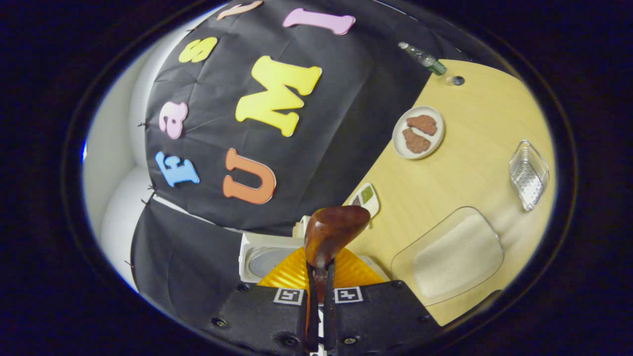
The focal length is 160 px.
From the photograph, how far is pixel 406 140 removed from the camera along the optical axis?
467 mm

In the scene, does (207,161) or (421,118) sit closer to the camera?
(421,118)

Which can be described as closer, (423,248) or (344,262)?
(344,262)

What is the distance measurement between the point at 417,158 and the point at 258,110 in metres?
0.66

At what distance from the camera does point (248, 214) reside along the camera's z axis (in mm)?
839

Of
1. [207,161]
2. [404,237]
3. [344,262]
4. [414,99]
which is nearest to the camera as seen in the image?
[344,262]

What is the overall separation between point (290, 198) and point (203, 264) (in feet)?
2.82

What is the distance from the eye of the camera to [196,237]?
0.72m

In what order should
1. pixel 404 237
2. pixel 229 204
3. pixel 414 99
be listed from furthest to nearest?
pixel 229 204
pixel 414 99
pixel 404 237

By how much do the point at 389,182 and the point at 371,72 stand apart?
1.683ft

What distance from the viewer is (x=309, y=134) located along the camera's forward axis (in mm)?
662

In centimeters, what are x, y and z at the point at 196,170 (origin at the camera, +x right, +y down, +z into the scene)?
(-68.2, -7.4, 69.6)

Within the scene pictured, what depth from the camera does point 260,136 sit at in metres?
0.67

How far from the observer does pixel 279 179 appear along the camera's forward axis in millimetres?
779

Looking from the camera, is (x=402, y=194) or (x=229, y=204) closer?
(x=402, y=194)

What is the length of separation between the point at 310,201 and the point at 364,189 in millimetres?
321

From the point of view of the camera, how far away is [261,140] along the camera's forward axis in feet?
2.24

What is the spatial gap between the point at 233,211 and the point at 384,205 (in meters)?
0.78

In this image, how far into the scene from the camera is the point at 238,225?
0.83 metres

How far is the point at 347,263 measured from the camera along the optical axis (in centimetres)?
9.9

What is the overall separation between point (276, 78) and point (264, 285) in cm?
74.0

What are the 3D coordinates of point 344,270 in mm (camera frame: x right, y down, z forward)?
(19, 68, 91)

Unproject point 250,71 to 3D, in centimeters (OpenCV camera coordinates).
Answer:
(-30.1, -56.1, 49.6)
